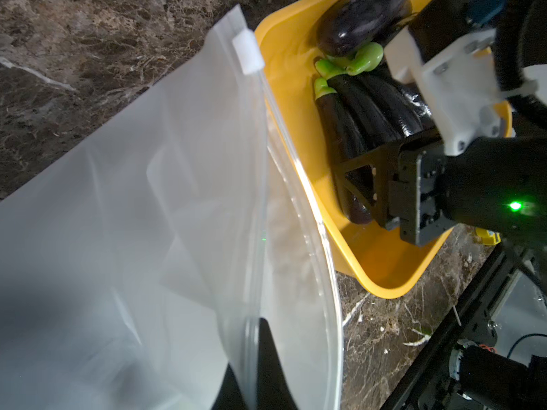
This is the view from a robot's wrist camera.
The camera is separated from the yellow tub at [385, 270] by 24.5 centimeters.
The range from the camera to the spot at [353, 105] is 26.0 centimeters.
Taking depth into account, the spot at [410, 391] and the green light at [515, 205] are 31.0 centimeters apart.
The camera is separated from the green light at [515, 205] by 12.8 centimeters.
